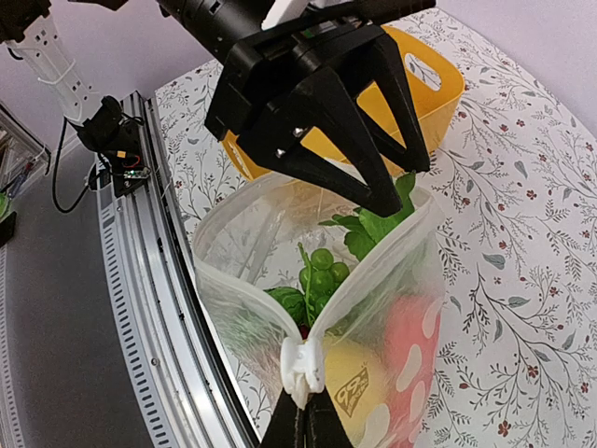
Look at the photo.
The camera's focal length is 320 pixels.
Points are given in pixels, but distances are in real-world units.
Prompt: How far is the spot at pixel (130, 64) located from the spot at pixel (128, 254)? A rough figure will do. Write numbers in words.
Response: Forty-six centimetres.

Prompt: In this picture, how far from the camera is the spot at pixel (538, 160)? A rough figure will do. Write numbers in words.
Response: Thirty-nine centimetres.

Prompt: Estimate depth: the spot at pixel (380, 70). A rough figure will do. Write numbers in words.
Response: Fifteen centimetres.

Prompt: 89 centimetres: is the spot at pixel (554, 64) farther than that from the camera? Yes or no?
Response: No.

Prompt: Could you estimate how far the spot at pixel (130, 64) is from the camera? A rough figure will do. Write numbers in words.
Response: Sixty-one centimetres.

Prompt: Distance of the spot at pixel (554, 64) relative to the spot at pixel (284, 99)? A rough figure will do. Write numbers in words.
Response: Sixty-one centimetres.

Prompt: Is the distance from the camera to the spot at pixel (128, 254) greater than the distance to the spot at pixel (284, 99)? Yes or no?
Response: Yes.

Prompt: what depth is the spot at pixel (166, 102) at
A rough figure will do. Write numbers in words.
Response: Sixty-one centimetres.

